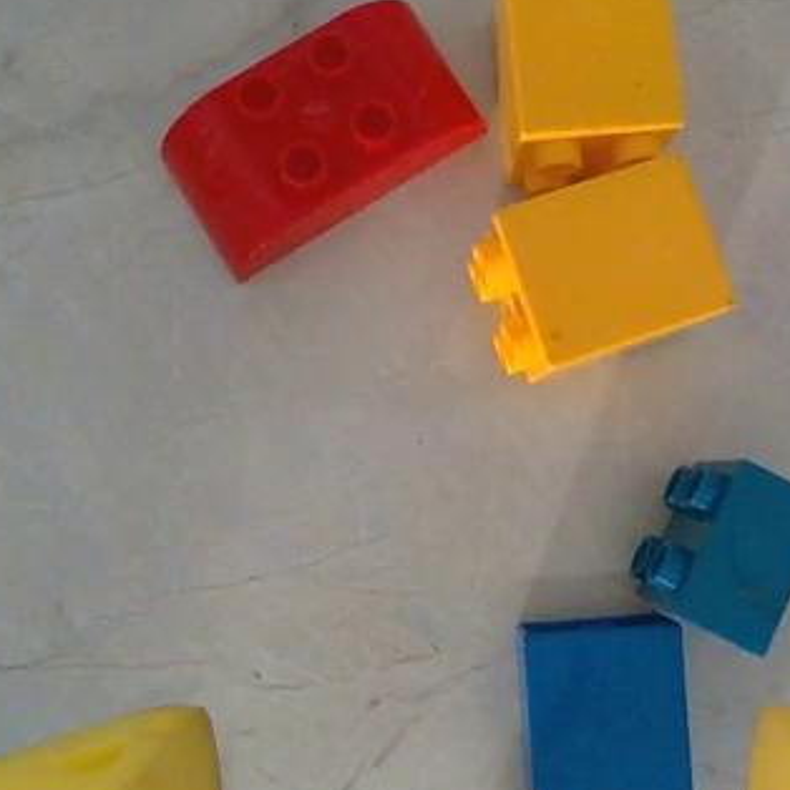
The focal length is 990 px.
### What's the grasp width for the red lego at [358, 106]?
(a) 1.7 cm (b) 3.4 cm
b

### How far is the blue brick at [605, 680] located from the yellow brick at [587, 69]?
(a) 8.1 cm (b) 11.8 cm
b

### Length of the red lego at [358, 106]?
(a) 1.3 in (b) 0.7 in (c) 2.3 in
c

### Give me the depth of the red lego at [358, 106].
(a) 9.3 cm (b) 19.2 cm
b

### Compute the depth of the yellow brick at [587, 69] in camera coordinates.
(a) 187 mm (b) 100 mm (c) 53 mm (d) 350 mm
a

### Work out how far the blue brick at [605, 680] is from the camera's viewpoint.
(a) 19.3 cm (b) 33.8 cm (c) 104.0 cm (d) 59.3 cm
a

